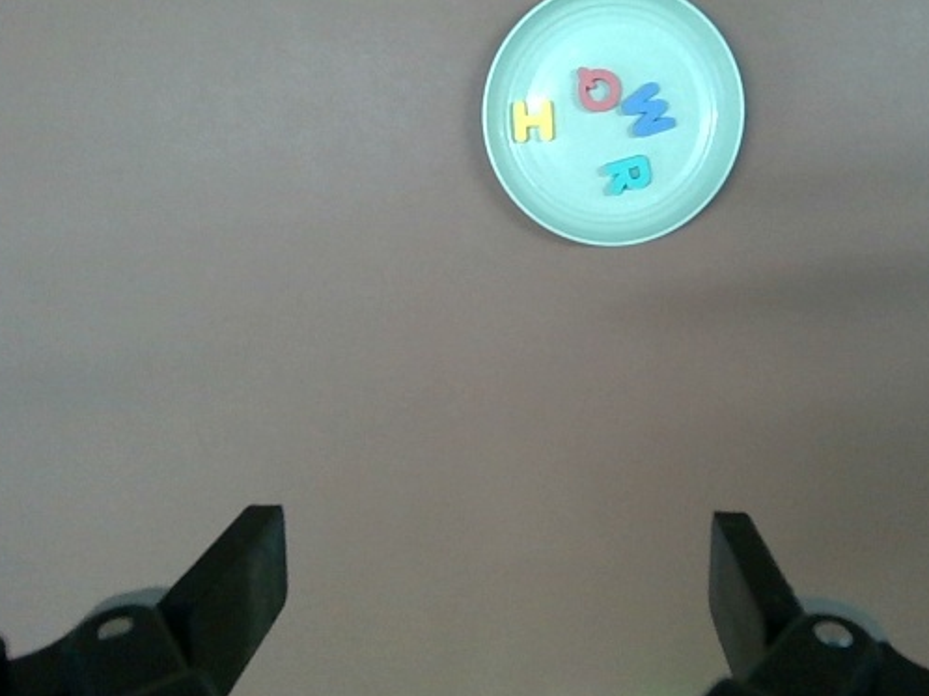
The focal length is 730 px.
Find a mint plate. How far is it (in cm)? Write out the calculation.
Pixel: (558, 204)
Edges: (482, 113), (745, 113)
Size in the image = 745 - 482 = 263 px
Physical size ≈ 20.1 cm
Distance from the camera = focal length * physical size / size in the image = 730 * 20.1 / 263 = 55.8 cm
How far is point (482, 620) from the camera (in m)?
0.665
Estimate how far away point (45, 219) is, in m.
0.603
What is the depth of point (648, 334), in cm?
61.0
